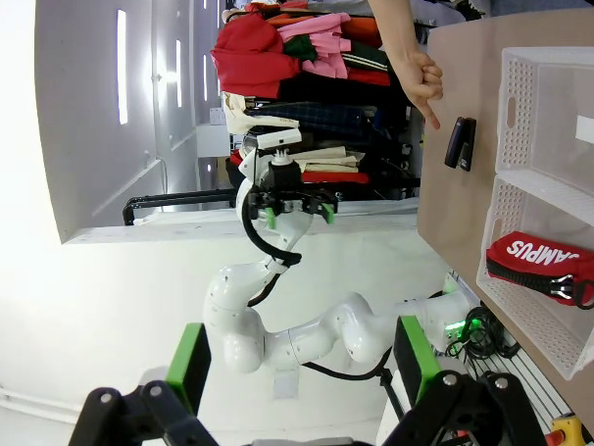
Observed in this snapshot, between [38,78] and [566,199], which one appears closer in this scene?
[566,199]

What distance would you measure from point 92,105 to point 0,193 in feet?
3.025

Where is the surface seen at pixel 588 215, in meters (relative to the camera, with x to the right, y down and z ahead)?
(0.367, -0.010, 0.340)

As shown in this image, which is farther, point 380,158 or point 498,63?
point 380,158

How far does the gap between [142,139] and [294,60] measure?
225.5 centimetres

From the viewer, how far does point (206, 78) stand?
5370 millimetres

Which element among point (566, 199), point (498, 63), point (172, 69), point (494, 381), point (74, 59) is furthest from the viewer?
point (172, 69)

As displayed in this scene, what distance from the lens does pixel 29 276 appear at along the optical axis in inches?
73.92

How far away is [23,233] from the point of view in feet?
5.790

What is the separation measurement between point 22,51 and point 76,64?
1.693ft

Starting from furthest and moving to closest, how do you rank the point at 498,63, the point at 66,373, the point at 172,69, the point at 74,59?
the point at 172,69
the point at 66,373
the point at 74,59
the point at 498,63

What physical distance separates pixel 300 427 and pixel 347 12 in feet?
9.940

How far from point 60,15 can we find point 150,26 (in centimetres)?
183.0

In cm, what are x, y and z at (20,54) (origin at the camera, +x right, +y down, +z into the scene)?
(-153.3, -93.5, 137.2)

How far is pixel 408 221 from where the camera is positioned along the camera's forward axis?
7.167 ft

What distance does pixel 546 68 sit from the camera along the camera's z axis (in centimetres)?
43.8

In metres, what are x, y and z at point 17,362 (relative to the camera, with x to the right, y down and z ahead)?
(-2.327, 1.156, 2.130)

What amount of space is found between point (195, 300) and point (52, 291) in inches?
39.95

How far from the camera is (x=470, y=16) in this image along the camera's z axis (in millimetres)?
1503

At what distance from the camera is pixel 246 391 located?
2385 mm

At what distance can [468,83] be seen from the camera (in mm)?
687

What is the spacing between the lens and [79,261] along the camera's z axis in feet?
6.130

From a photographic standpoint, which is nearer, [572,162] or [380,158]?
[572,162]
